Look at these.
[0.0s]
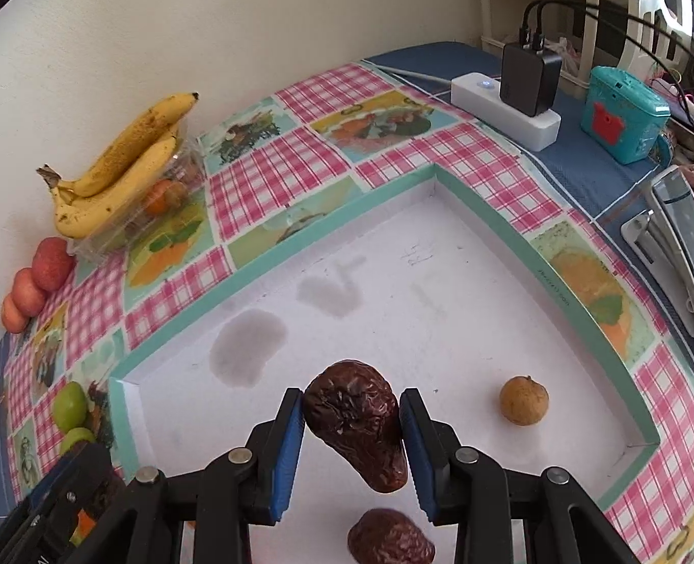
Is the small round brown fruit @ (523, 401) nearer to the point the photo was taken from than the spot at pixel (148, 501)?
Nope.
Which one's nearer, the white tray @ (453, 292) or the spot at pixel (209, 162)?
white tray @ (453, 292)
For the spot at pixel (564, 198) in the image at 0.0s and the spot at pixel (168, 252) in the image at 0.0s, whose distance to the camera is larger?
spot at pixel (168, 252) in the image at 0.0s
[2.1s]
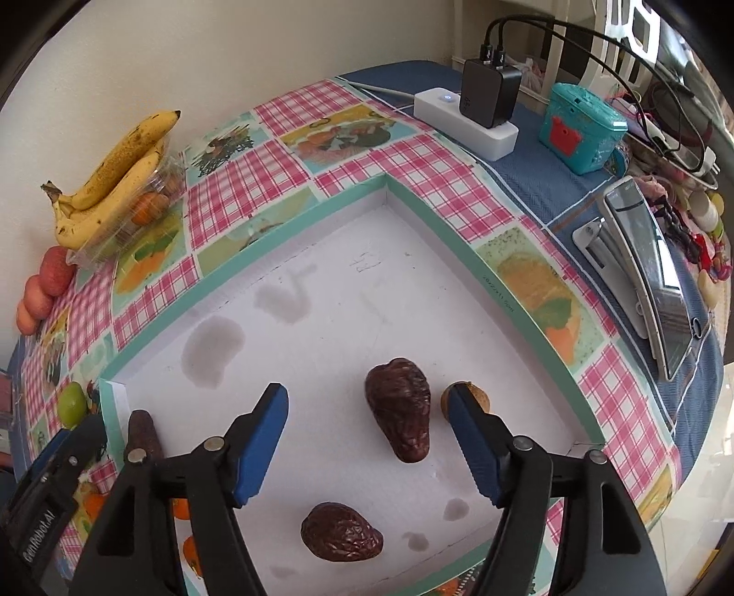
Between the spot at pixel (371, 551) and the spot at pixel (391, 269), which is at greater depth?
spot at pixel (391, 269)
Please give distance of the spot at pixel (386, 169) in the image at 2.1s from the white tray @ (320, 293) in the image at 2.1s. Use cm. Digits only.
12.2
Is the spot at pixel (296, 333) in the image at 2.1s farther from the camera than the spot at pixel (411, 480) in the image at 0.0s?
Yep.
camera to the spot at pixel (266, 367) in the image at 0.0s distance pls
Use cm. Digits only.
18.7
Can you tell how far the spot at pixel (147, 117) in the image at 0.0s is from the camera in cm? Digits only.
24.5
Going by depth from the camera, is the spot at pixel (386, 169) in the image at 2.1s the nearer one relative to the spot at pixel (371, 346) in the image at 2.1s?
Nope.
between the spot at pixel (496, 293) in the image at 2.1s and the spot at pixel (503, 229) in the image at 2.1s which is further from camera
spot at pixel (503, 229) in the image at 2.1s
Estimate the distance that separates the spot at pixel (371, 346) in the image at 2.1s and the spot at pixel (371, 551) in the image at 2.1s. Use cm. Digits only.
12.1
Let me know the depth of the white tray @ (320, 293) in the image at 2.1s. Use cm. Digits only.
18.5
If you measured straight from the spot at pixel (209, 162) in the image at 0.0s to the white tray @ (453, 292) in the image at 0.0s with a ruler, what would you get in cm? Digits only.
31.2
